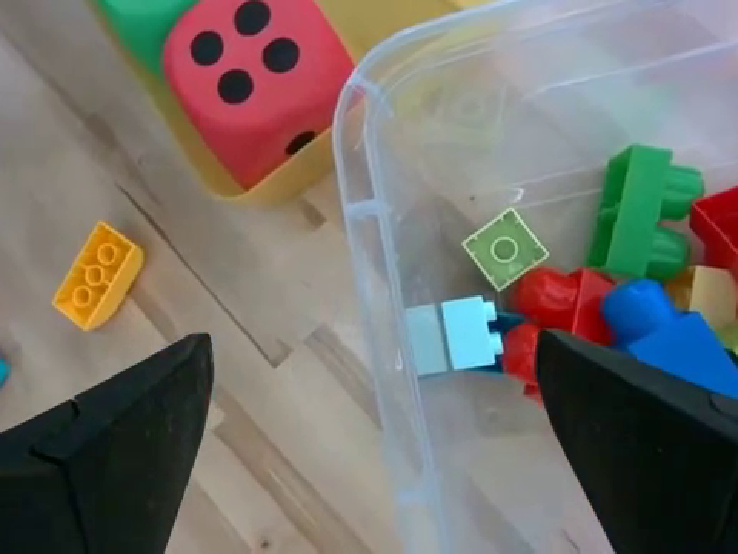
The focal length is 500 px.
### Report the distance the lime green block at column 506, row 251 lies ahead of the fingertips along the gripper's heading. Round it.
6 inches.

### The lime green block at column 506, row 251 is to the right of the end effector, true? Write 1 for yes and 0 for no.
1

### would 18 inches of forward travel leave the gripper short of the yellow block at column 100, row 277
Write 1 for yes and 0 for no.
0

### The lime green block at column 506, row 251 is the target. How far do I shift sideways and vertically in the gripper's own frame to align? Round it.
3 inches to the right, then 1 inch down.

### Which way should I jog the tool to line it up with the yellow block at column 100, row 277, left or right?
Left.

